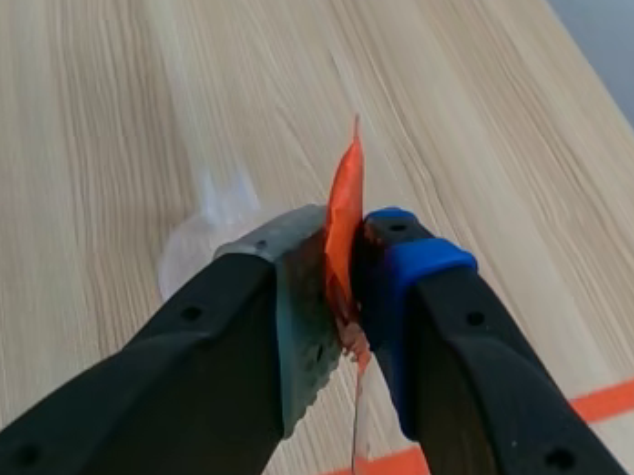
deeper of pixel <330, 443> and pixel <525, 448>	pixel <330, 443>
more distant of pixel <6, 388> / pixel <121, 104>	pixel <121, 104>
far object pixel <276, 353> vs pixel <285, 91>	pixel <285, 91>
pixel <460, 90> depth value	621 millimetres
pixel <525, 448> → pixel <460, 90> length	587 millimetres
